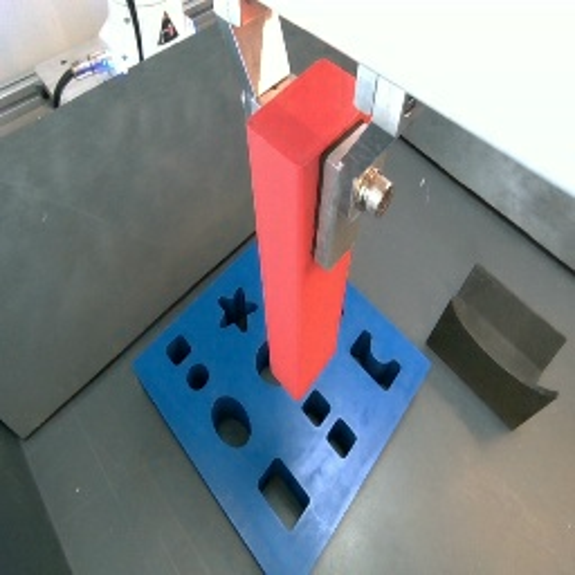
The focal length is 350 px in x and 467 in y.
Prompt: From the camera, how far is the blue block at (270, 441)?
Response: 0.335 metres

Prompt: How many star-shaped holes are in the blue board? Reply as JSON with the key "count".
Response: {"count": 1}

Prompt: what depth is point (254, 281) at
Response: 0.415 metres

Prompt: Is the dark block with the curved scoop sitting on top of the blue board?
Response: No, it's beside it.

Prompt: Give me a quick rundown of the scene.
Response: A gripper is holding a long red block upright over a blue board with variously shaped cutouts. A dark block with a curved scoop sits on the grey surface to the right. Grey panels wall in the workspace, and some white equipment with cables shows at the top left.

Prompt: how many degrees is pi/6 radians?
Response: Pi/6 radians is 30 degrees.

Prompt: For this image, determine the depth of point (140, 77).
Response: 0.389 metres

